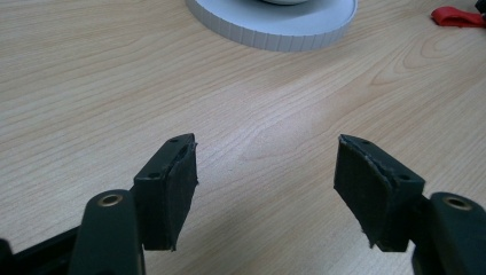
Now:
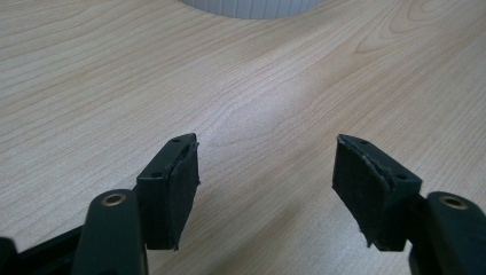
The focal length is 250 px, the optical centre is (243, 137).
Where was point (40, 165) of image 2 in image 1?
[101, 166]
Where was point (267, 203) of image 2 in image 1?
[289, 212]
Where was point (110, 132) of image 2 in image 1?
[157, 142]
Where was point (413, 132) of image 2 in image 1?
[423, 158]
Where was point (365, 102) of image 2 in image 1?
[378, 129]
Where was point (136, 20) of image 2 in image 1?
[181, 48]
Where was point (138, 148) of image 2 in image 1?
hidden
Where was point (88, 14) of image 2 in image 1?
[142, 42]
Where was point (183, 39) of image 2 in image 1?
[220, 66]
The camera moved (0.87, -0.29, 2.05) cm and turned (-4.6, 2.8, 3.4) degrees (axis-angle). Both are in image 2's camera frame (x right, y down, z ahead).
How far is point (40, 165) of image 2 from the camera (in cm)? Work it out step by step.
Same point in image 1: (101, 166)
Lens distortion: small
Corrected for the turn = (101, 166) rotated by (4.6, -2.8, -3.4) degrees = (87, 155)
Parallax in x = 87 - 40 = 47 px
Pixels from centre = 87 - 243 = -156 px
Depth = (focal length * move right - pixels from centre * move ahead) / parallax = (250 * 0.87 - (-156) * 2.05) / 47 = (217.5 - (-319.8)) / 47 = 537.3 / 47 = 11.4 cm
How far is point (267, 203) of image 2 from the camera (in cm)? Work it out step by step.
Same point in image 1: (289, 212)
Lens distortion: small
Corrected for the turn = (289, 212) rotated by (4.6, -2.8, -3.4) degrees = (279, 188)
Parallax in y = 188 - 203 = -15 px
Pixels from centre = 188 - 137 = 51 px
Depth = (focal length * move down - pixels from centre * move ahead) / parallax = (250 * (-0.29) - 51 * 2.05) / (-15) = (-72.5 - 104.55) / (-15) = -177.05 / (-15) = 11.8 cm
